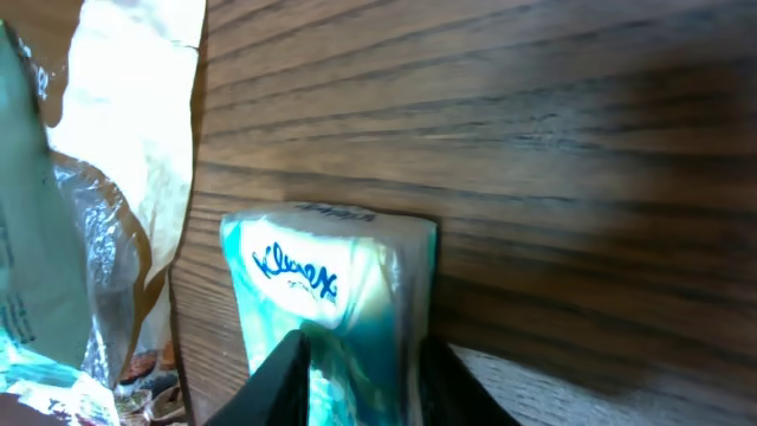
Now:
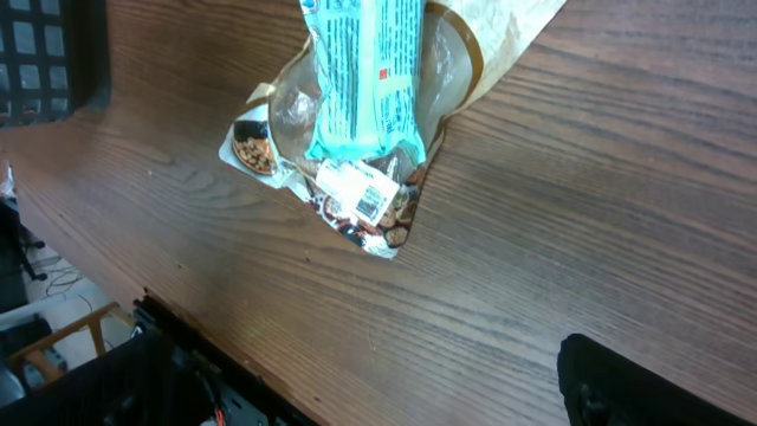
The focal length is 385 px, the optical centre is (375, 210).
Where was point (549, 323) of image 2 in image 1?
out of view
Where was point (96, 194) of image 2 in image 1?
out of view
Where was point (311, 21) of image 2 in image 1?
out of view
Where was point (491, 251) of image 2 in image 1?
out of view
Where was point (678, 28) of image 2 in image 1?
[326, 104]
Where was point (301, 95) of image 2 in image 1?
out of view
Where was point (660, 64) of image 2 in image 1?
[330, 161]
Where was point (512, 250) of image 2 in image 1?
out of view
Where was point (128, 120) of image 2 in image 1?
out of view
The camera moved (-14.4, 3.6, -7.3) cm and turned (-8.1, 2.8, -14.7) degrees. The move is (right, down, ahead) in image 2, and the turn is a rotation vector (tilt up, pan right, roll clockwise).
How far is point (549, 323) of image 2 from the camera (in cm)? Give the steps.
Match in image 1: out of view, so can't triangulate
Depth by eye ~ 23.2 cm
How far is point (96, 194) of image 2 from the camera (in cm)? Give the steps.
Match in image 1: out of view, so can't triangulate
Depth by eye ~ 51.3 cm
